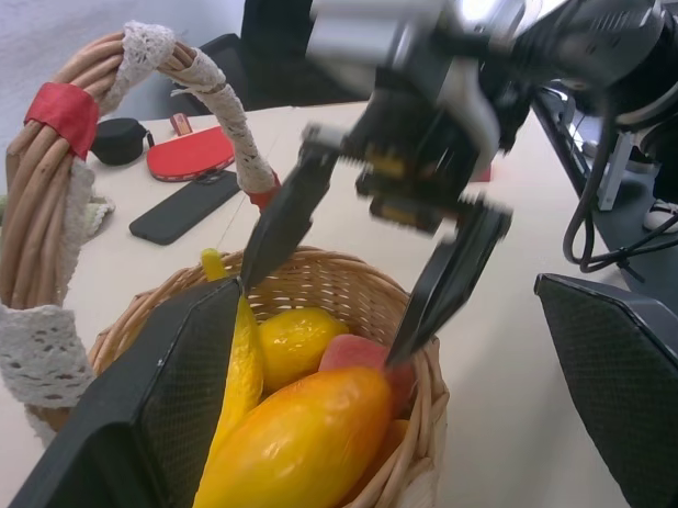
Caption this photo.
A robot gripper hovers over a wicker basket of fruit on a white table.
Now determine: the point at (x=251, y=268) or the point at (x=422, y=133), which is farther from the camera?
Probably the point at (x=251, y=268).
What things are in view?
Wicker basket, fruit, robot grippers, red paddle, black phone-like object, round black case, cables, white table
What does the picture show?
A robot gripper reaches toward a handled wicker basket holding yellow, orange and reddish fruit, with a red paddle and a dark phone-like object on the white table behind it.
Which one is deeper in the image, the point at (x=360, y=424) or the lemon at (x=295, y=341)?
That would be the lemon at (x=295, y=341).
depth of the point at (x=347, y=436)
Somewhere near 185mm.
